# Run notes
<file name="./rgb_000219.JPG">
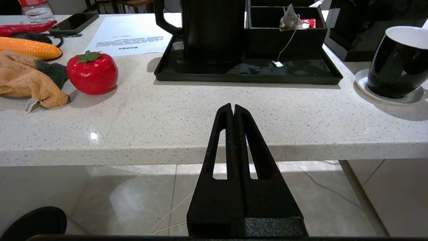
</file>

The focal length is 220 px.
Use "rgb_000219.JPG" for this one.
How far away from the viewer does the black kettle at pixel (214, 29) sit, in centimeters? about 42.4 cm
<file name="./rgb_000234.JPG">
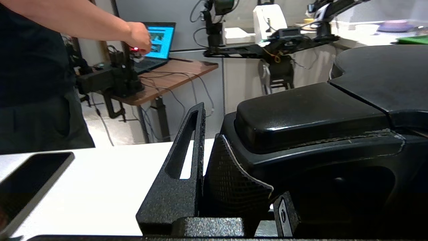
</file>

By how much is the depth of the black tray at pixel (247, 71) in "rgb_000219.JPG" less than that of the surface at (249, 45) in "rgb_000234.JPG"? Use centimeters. 76.7 cm
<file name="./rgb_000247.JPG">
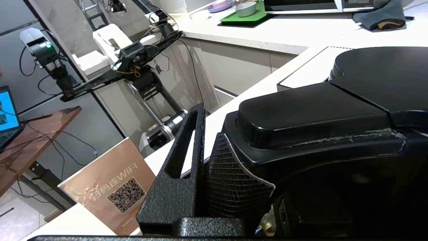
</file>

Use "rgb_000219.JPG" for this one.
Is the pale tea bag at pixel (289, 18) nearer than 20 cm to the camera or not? no
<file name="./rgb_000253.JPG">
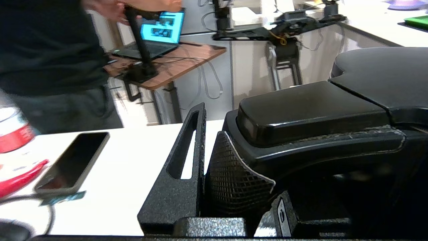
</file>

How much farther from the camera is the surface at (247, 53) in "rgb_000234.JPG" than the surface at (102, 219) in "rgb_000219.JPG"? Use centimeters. 18.1 cm
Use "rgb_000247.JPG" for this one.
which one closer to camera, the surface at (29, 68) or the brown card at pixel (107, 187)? the brown card at pixel (107, 187)
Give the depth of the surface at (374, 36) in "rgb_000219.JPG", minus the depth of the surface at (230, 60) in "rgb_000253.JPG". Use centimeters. -125.3 cm
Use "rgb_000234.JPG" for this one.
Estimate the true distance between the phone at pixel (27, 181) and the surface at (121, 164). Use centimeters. about 13.6 cm
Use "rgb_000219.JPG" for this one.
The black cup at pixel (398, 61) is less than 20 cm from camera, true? no
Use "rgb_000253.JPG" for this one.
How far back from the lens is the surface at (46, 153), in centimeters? about 44.4 cm
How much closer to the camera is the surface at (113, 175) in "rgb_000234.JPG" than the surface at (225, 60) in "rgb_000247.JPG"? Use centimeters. 89.7 cm
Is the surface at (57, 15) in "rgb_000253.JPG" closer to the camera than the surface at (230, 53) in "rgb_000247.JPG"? yes
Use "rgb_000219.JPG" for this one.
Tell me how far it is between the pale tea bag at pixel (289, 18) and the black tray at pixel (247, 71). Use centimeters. about 14.8 cm
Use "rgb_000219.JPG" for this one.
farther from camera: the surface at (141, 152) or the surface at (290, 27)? the surface at (290, 27)
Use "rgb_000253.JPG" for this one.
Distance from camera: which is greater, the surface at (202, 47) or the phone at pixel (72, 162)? the surface at (202, 47)
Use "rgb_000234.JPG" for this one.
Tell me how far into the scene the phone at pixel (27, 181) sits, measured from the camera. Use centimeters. about 32.8 cm
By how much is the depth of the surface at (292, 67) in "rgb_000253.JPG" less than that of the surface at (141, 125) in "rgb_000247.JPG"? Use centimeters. 50.8 cm
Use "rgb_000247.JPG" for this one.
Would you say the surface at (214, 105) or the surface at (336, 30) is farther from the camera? the surface at (214, 105)
